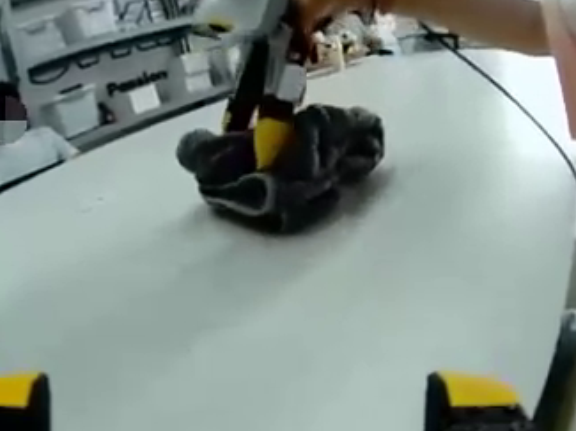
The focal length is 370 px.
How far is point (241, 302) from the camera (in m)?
0.266
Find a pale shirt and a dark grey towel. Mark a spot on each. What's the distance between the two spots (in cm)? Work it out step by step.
Pale shirt: at (6, 162), depth ≈ 151.9 cm
Dark grey towel: at (332, 149), depth ≈ 34.8 cm
Difference across the image ≈ 130.4 cm
Depth difference = 151.9 - 34.8 = 117.1 cm
Straight-line distance = sqrt(difference across the image^2 + depth difference^2) = sqrt(130.4^2 + 117.1^2) = 175.3 cm
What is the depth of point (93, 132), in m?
2.093
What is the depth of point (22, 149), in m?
1.544
